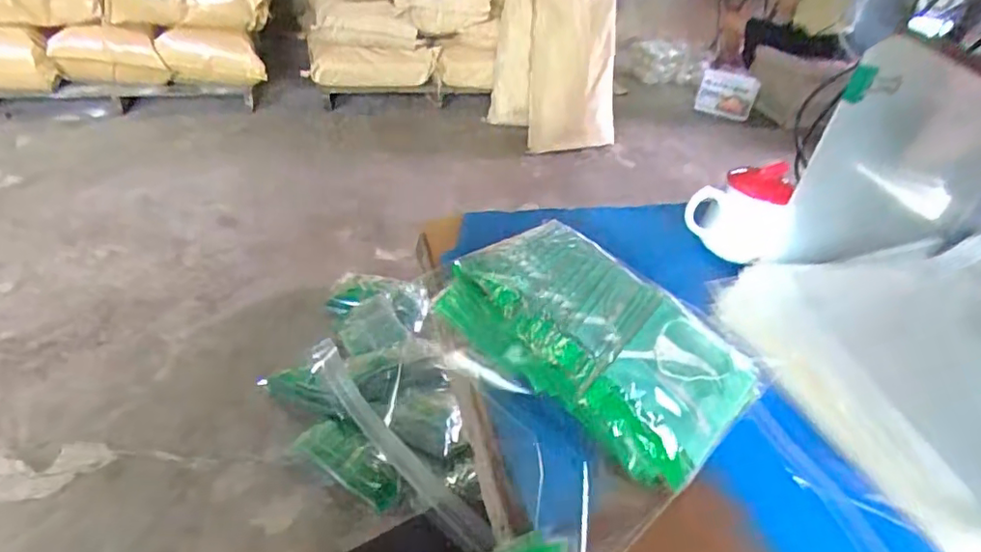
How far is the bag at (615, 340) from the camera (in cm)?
51.6
